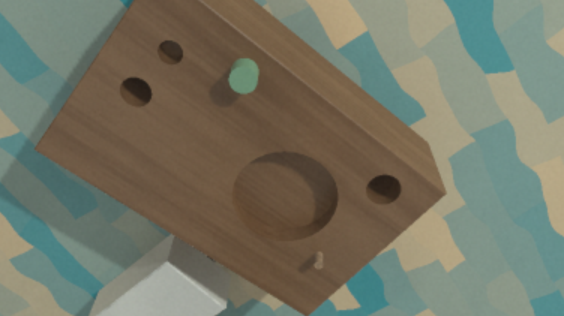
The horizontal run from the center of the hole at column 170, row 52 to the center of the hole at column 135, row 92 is 0.022 m.
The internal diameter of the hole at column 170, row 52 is 0.009 m.
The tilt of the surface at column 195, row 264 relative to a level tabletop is 90°.
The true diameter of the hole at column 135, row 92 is 0.012 m.
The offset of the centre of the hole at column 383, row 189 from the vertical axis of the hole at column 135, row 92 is 0.108 m.
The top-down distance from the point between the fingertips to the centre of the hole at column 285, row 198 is 0.044 m.
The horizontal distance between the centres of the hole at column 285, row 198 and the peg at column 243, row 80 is 0.059 m.
